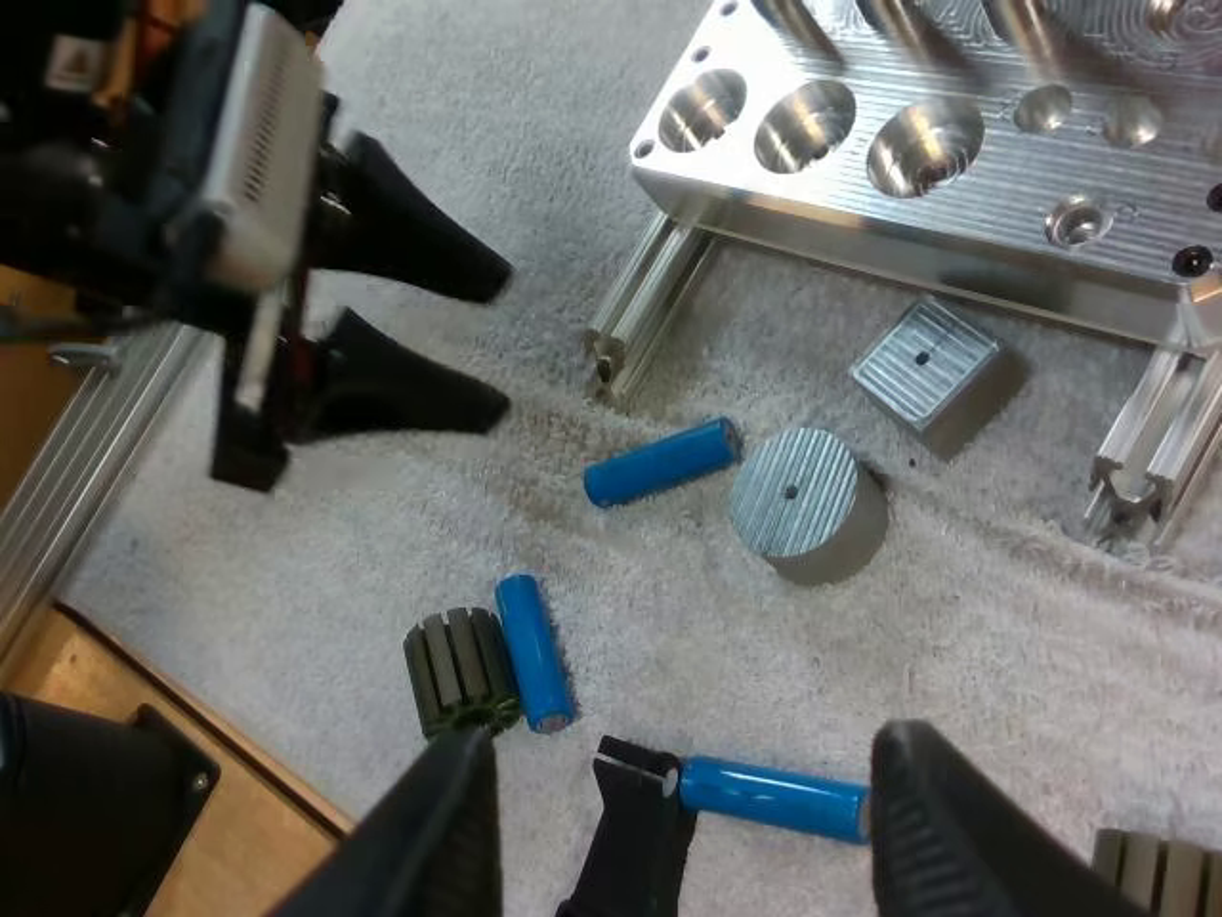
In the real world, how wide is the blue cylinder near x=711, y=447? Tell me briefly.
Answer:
It measures about 1.8 cm.
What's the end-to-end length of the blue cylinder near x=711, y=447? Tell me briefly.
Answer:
It measures roughly 6.7 cm.
